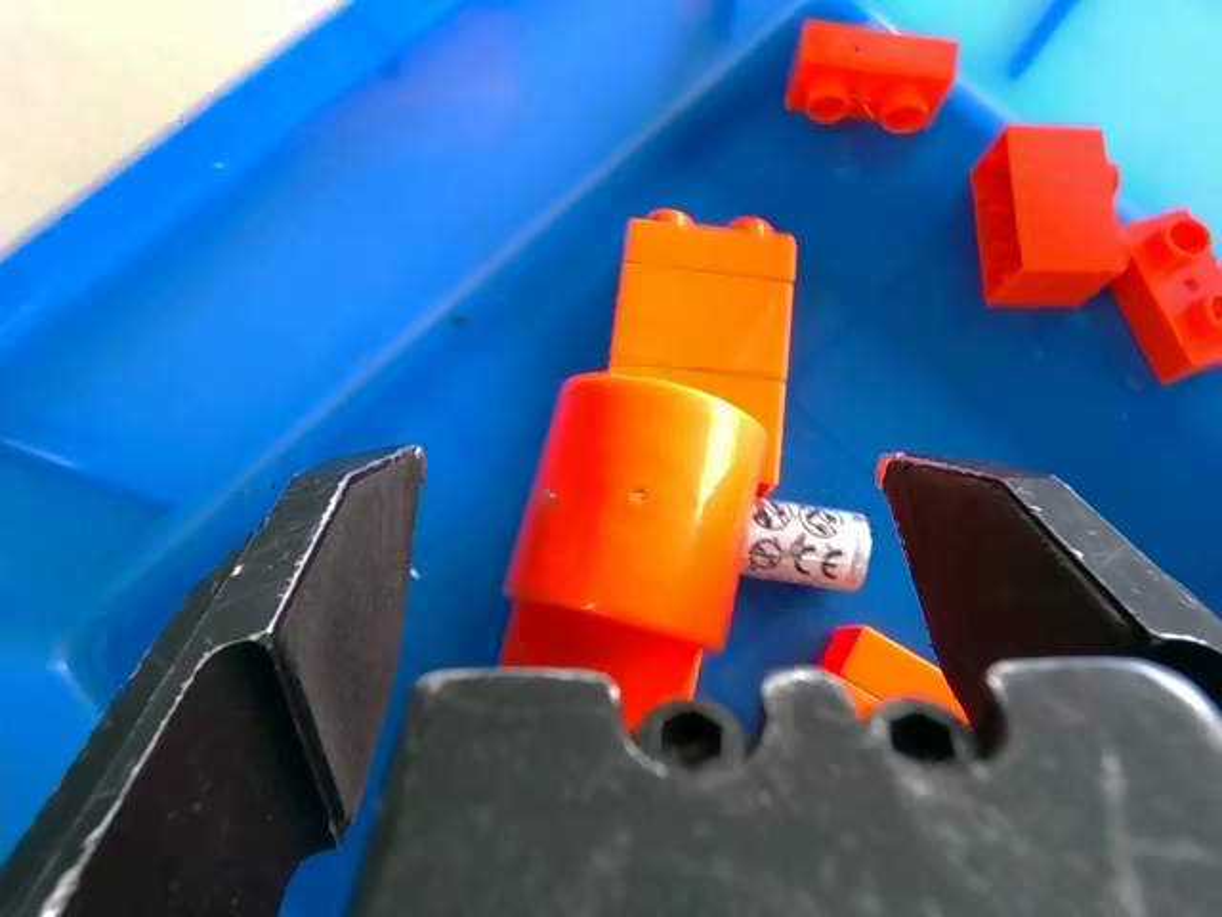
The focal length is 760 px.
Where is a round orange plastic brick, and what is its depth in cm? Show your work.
Position in the image: (634, 509)
Endpoints: (612, 621), (680, 386)
Size in pixels = sqrt((680 - 612)**2 + (621 - 386)**2) = 245 px
Physical size ~ 3.2 cm
Distance from the camera = focal length * physical size / size in pixels = 760 * 3.2 / 245 = 9.9 cm
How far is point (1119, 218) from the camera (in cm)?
15.0
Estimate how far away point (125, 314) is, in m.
0.10
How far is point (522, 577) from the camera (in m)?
0.10
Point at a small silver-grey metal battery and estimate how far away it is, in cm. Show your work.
Position in the image: (810, 541)
Endpoints: (804, 585), (815, 507)
Size in pixels = sqrt((815 - 804)**2 + (585 - 507)**2) = 79 px
Physical size ~ 1.3 cm
Distance from the camera = focal length * physical size / size in pixels = 760 * 1.3 / 79 = 12.5 cm
